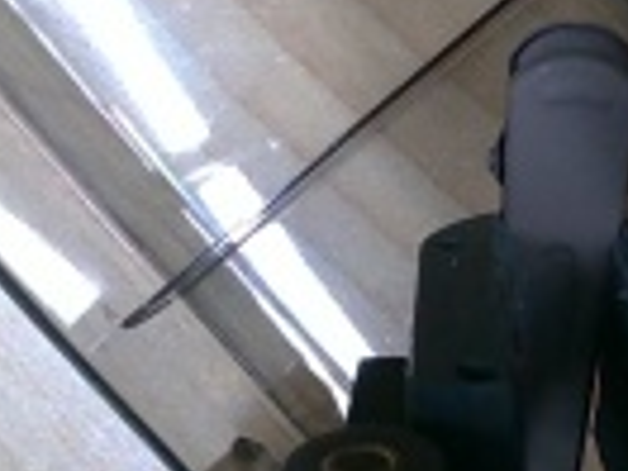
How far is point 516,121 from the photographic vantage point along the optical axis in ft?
0.285

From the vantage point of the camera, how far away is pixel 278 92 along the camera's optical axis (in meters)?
0.131

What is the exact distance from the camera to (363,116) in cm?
13.0

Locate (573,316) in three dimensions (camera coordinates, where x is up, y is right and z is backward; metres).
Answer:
(-0.007, 0.023, -0.089)

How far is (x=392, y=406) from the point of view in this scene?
84 millimetres

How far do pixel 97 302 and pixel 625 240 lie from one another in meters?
0.075

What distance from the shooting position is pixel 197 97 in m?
0.133

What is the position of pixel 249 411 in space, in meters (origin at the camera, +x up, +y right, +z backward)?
(-0.023, -0.008, -0.138)

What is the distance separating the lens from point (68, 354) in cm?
14.2

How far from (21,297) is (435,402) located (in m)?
0.083

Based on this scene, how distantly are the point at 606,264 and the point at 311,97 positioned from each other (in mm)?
53

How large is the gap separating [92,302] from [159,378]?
0.043 feet

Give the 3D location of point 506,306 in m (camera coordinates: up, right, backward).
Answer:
(-0.006, 0.015, -0.081)

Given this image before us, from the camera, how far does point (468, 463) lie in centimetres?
7.3

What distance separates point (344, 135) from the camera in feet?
0.428

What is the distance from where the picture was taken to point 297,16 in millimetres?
129

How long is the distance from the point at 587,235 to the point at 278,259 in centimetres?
5.5
